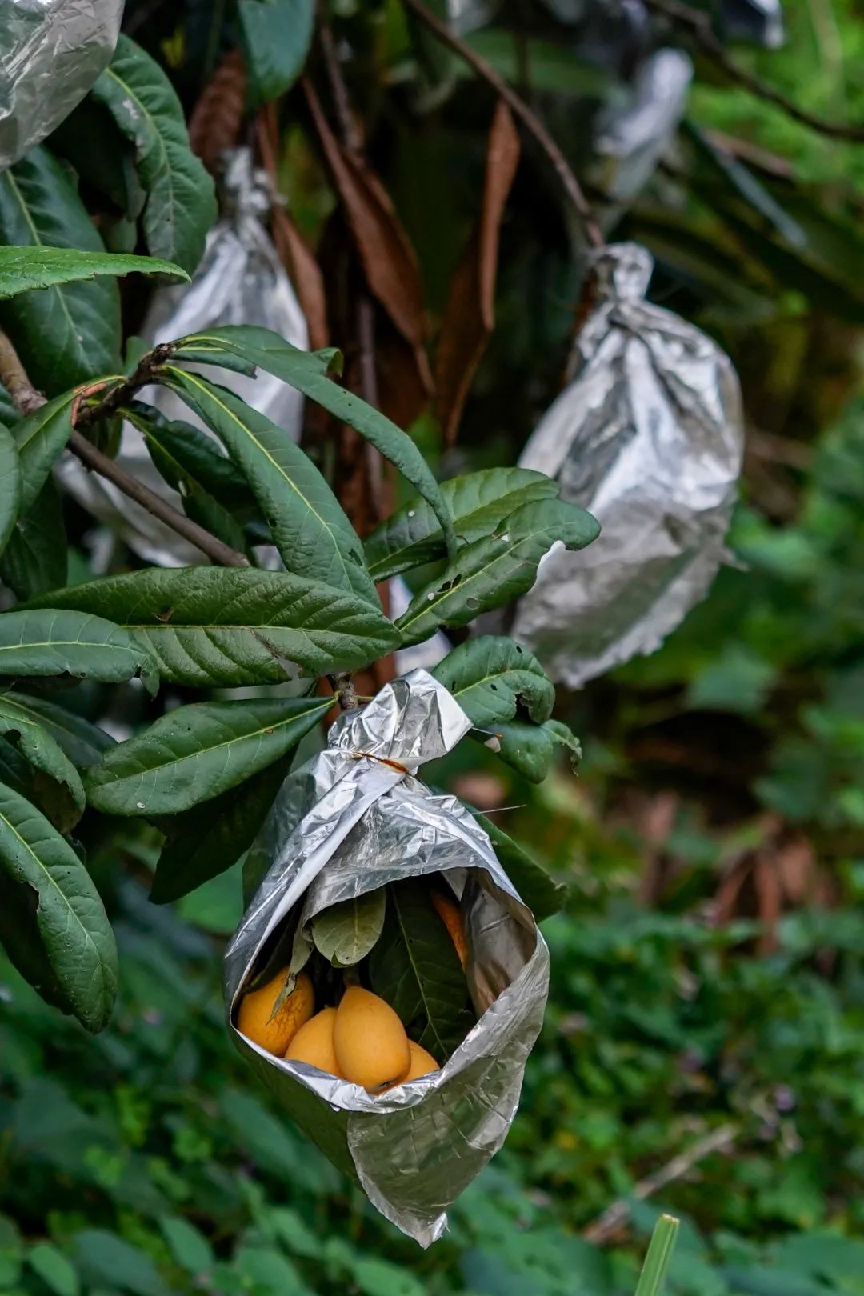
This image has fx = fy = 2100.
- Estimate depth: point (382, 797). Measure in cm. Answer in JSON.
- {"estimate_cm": 86}
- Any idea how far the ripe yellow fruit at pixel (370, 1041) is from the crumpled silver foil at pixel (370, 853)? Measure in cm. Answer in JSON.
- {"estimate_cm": 7}
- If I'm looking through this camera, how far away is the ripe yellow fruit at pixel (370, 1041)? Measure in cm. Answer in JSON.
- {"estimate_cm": 84}
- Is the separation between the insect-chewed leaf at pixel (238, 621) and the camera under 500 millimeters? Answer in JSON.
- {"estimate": false}
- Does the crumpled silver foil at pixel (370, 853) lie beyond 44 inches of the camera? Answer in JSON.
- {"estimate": false}
